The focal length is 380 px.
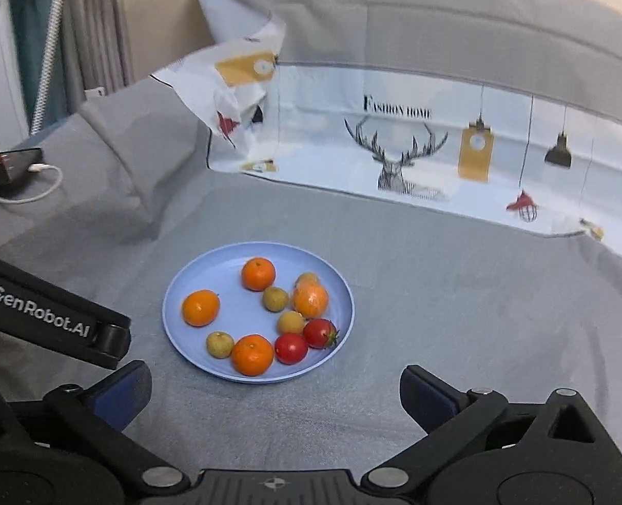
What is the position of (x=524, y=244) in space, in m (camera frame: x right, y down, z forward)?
(0.317, -0.016, 0.507)

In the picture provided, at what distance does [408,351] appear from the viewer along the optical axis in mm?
359

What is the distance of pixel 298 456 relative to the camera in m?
0.269

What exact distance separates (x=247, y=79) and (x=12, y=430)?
0.664 m

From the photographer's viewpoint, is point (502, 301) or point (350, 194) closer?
point (502, 301)

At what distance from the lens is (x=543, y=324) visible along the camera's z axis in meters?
0.387

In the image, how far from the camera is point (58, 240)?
32.1 cm

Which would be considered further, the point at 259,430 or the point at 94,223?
the point at 94,223

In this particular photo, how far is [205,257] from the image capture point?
0.416 m

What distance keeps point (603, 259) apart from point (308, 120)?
558 mm

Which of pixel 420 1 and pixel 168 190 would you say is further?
pixel 420 1

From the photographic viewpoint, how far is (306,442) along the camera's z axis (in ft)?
0.918

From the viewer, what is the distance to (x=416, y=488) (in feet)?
0.178

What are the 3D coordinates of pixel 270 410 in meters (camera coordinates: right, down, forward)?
(-0.032, 0.131, 0.299)

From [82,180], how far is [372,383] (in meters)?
0.359

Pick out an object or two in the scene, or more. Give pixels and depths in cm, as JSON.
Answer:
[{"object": "light blue plate", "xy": [188, 291], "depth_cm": 38.9}]

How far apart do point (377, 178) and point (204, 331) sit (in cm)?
40.4

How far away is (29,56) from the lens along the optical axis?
2.201ft
